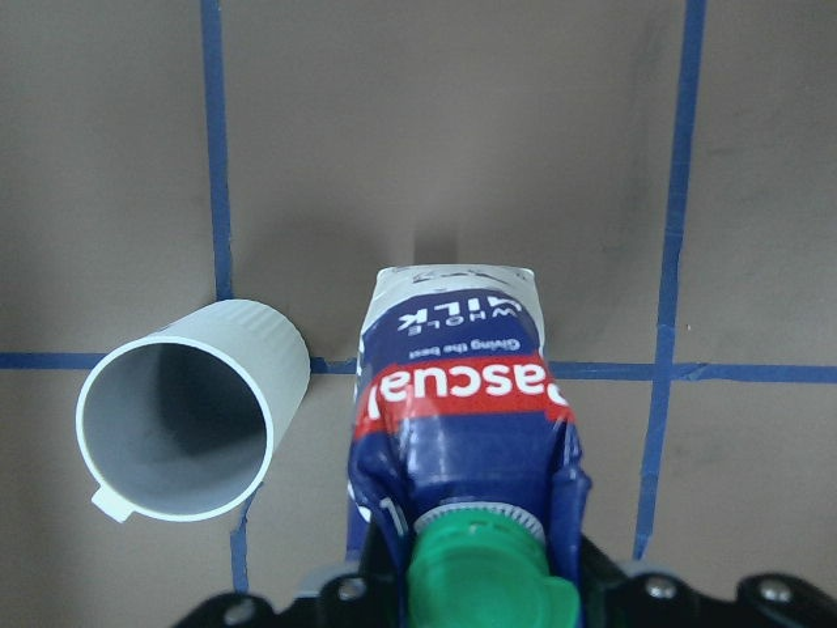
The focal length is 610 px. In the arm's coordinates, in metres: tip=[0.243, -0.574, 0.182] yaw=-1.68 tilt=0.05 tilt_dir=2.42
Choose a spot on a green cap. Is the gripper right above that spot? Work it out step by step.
Green cap: at (478, 575)
Where the gripper would land: (465, 533)
Gap right in the picture: about 0.001 m
Gap up in the picture: about 0.009 m (measured in the arm's xy plane; from this camera angle, the point appears below the landing spot)
Picture right, in the arm's axes = (cos(yaw), sin(yaw)) = (cos(-1.68), sin(-1.68)) = (-0.109, -0.994)
Picture up, in the arm's axes = (-sin(yaw), cos(yaw)) = (0.994, -0.109)
Move = gap right * picture right + gap up * picture up = 0.001 * (-0.109, -0.994) + 0.009 * (0.994, -0.109) = (0.009, -0.002) m
Target = tip + move = (0.243, -0.574) + (0.009, -0.002) = (0.252, -0.576) m
Length of the move = sqrt(0.009^2 + (-0.002)^2) = 0.009 m
Lined up (within 0.02 m)? 0.009 < 0.02, so yes
